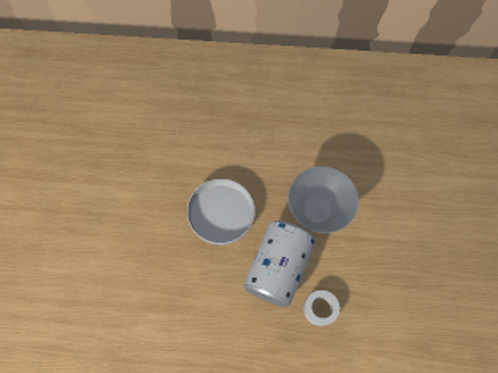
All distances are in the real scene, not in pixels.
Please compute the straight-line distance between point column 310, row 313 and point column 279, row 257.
4.0 inches

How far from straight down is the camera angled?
21 degrees

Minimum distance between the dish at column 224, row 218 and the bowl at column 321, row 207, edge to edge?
2.3 inches

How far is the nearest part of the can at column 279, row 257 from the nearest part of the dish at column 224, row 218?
1.1 inches

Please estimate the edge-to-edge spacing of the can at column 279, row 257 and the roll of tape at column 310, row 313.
0.9 inches

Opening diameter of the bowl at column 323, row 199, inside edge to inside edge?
4.1 inches

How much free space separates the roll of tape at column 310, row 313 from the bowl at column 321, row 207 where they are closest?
3.4 inches

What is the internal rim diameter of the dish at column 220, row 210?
4.1 inches

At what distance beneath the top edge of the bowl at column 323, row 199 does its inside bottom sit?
2.0 inches

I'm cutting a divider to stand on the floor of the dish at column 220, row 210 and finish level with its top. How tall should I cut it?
0.7 inches

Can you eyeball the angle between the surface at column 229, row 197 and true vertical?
89 degrees

